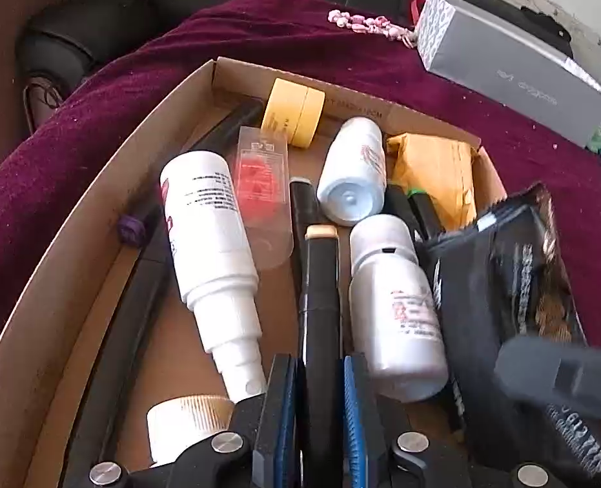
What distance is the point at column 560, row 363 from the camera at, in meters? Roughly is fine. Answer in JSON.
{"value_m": 0.09}
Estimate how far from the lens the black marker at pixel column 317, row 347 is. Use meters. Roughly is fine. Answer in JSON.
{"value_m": 0.12}
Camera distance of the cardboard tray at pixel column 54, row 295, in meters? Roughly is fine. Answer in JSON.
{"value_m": 0.12}
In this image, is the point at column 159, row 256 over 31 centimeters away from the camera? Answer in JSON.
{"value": false}
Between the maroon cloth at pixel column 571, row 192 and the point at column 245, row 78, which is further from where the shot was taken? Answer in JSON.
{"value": "maroon cloth at pixel column 571, row 192"}
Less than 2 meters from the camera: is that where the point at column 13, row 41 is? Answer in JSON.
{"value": true}
